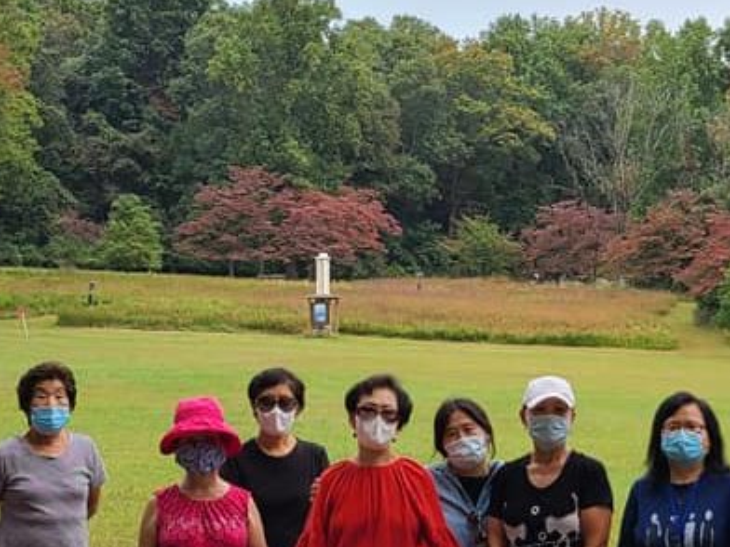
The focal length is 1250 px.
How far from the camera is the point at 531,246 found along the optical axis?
6682 centimetres

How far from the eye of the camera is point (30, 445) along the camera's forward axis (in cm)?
561

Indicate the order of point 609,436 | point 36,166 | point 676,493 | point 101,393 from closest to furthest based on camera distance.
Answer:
point 676,493 → point 609,436 → point 101,393 → point 36,166

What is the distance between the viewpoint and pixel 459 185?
7675cm

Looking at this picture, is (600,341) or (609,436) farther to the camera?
(600,341)

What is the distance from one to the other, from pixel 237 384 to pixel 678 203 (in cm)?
3744

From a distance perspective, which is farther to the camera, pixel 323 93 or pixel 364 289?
pixel 323 93

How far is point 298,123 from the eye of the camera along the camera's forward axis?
229 feet

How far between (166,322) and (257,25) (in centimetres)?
2728

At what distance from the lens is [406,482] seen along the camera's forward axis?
470 centimetres

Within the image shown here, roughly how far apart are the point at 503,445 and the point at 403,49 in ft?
213

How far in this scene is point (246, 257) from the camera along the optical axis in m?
63.2

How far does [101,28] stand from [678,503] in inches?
3027

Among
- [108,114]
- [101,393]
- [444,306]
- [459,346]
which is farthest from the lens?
[108,114]

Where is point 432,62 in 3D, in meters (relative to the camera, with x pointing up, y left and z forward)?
(12.66, -4.16, 75.49)

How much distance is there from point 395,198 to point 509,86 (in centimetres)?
1028

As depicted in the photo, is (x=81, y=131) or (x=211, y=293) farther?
(x=81, y=131)

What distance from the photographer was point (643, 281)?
197ft

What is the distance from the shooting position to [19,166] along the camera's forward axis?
62.8m

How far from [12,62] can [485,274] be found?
86.7 ft

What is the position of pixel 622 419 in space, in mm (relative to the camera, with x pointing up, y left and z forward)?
(-2474, -4365, 20766)

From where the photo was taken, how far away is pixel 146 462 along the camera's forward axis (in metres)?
15.5

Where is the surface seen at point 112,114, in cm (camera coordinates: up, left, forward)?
(922, 1456, 7485)
